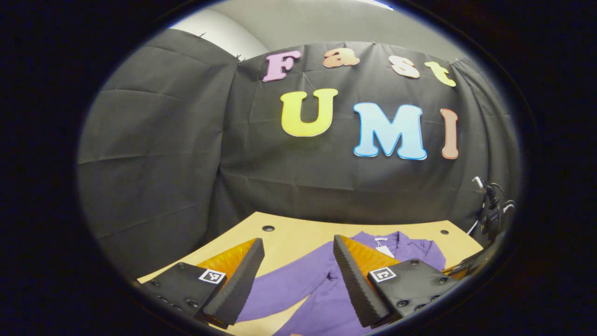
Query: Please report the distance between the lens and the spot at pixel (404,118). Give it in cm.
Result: 59.9 centimetres, roughly.
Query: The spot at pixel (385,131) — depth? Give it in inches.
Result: I'd estimate 25.5 inches.
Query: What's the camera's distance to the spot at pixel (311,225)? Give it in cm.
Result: It's roughly 68.0 centimetres from the lens.
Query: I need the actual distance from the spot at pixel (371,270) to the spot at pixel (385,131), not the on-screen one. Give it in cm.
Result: Estimated: 76.9 centimetres.
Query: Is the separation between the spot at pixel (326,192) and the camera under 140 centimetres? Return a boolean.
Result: true
